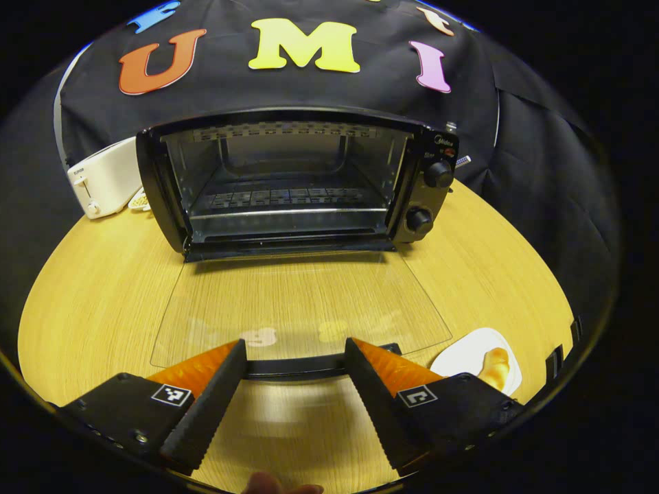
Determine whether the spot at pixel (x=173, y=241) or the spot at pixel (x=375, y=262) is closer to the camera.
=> The spot at pixel (x=173, y=241)
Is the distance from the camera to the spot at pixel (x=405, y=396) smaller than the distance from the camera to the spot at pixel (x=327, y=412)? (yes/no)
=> Yes
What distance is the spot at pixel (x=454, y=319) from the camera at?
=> Approx. 21.6 centimeters
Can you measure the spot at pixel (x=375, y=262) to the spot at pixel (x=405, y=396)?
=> Approx. 21.1 centimeters
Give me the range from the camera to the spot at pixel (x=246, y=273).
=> Approx. 23.1 centimeters
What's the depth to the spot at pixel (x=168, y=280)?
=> Approx. 20.3 centimeters
